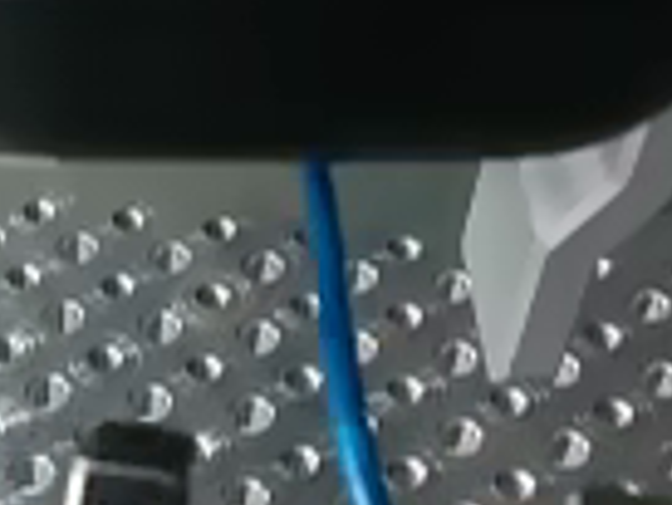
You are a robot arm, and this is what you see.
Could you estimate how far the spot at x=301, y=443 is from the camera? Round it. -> 0.29 metres
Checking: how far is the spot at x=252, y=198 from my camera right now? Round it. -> 0.33 metres
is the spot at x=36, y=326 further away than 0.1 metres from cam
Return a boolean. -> true
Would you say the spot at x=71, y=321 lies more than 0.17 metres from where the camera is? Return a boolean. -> true
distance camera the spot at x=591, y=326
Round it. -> 0.32 metres
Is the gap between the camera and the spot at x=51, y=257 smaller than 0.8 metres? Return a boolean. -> true
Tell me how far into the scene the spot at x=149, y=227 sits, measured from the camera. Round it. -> 0.32 metres
